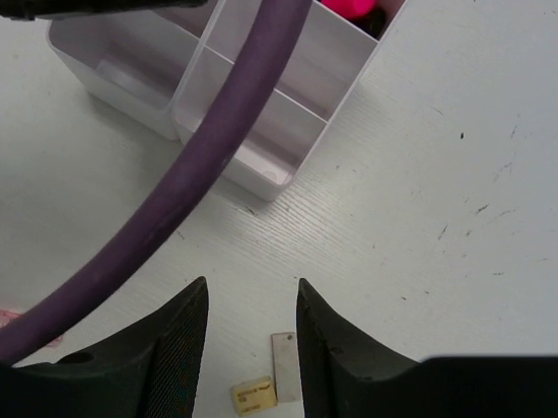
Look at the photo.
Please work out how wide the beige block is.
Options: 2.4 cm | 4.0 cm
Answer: 2.4 cm
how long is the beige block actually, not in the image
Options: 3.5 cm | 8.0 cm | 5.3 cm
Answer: 3.5 cm
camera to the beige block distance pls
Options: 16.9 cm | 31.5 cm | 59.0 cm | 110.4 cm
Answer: 31.5 cm
